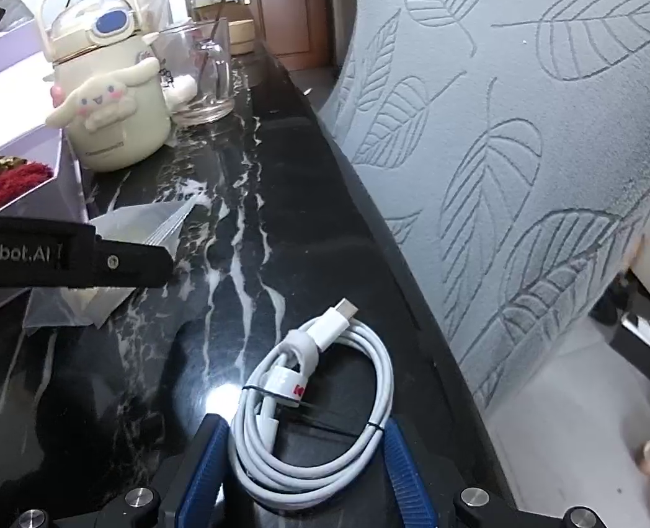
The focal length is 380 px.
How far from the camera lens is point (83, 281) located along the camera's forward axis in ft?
0.309

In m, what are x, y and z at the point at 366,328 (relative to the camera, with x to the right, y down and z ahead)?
(0.016, 0.025, 0.147)

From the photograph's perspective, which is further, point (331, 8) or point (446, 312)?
point (331, 8)

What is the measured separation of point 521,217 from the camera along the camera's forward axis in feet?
0.707

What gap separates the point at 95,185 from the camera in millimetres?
289

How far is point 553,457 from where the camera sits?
0.748 meters

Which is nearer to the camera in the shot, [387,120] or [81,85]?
[81,85]

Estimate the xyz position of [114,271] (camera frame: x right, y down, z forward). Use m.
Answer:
(-0.079, 0.001, 0.129)

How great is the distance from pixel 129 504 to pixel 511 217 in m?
0.242

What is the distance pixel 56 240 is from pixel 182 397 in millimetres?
80

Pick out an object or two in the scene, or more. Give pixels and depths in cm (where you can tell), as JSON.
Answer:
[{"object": "black marble counter", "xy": [252, 207], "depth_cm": 23.6}, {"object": "coiled white cable", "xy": [315, 394]}, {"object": "floor", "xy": [596, 477], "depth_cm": 68.4}]

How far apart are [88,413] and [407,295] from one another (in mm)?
153

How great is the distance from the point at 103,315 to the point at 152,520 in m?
0.134

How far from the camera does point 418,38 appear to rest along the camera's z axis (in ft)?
1.080

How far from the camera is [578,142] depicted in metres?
0.175

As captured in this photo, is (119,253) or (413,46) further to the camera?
(413,46)

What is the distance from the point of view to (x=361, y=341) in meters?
0.144

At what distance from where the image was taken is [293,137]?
0.322 meters
